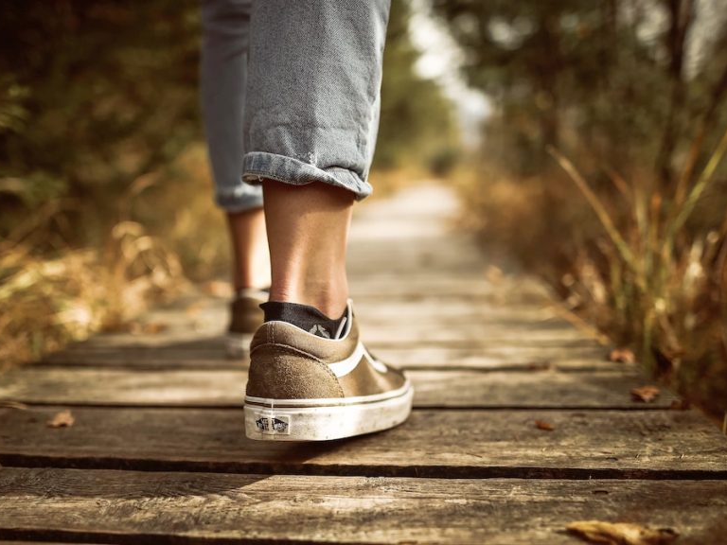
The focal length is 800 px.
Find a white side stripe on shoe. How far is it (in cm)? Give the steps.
Position in the image: (354, 361)
Edges: (328, 366), (381, 361)
Size in the image = sqrt((381 - 328)^2 + (366 - 361)^2) = 53 px
Actual size: about 4.6 cm
Depth = focal length * actual size / size in the image = 800 * 4.6 / 53 = 69.4 cm
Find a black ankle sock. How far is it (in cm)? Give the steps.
Position in the image: (303, 317)
Edges: (260, 307), (339, 325)
Size in the image = sqrt((339 - 260)^2 + (325 - 307)^2) = 81 px
Actual size: about 7.0 cm
Depth = focal length * actual size / size in the image = 800 * 7.0 / 81 = 69.1 cm
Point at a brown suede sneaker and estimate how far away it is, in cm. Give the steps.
Position in the image: (319, 386)
Edges: (248, 378), (411, 395)
Size in the image = sqrt((411 - 248)^2 + (395 - 378)^2) = 164 px
Actual size: about 13.6 cm
Depth = focal length * actual size / size in the image = 800 * 13.6 / 164 = 66.3 cm
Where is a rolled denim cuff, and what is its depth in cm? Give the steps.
Position in the image: (301, 172)
Edges: (243, 163), (371, 185)
Size in the image = sqrt((371 - 243)^2 + (185 - 163)^2) = 130 px
Actual size: about 10.6 cm
Depth = focal length * actual size / size in the image = 800 * 10.6 / 130 = 65.2 cm
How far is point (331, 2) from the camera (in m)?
0.657
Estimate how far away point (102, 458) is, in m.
0.679
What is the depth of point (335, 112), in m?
0.659
